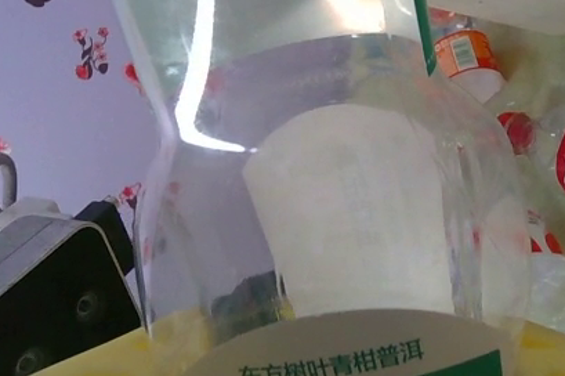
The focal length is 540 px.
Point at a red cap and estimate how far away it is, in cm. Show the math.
Position in the image: (517, 125)
Edges: (511, 112), (529, 148)
Apparent size = √((529 − 511)² + (148 − 112)²) = 40 px
Real size ≈ 2.9 cm
Depth = focal length × real size / apparent size = 540 × 2.9 / 40 = 39.1 cm
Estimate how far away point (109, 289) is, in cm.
14.6
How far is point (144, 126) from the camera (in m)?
0.702
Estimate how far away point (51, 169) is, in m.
0.660
